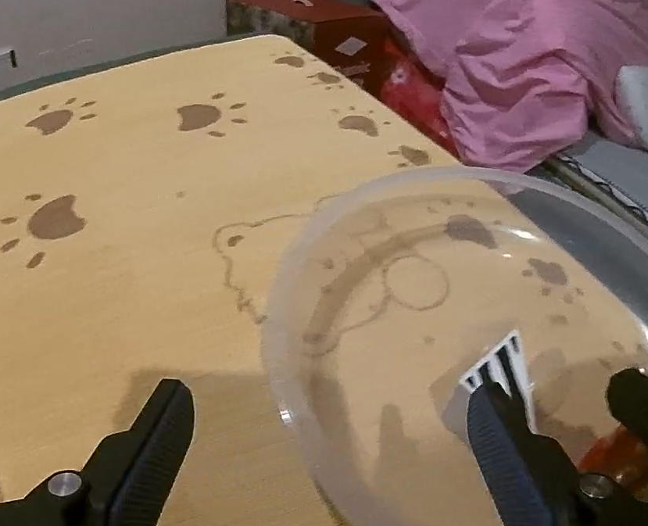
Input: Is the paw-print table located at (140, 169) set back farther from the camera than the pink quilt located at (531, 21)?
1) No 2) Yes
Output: 1)
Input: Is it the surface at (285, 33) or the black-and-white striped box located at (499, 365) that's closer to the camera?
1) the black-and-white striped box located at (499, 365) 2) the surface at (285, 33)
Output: 1)
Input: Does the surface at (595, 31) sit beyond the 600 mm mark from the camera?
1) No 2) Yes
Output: 2)
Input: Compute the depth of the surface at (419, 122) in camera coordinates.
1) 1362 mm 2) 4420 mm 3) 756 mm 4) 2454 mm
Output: 1)
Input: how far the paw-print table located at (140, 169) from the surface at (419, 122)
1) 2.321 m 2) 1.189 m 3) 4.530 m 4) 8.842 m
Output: 2)
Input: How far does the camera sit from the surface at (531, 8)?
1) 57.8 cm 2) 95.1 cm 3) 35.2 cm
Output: 2)
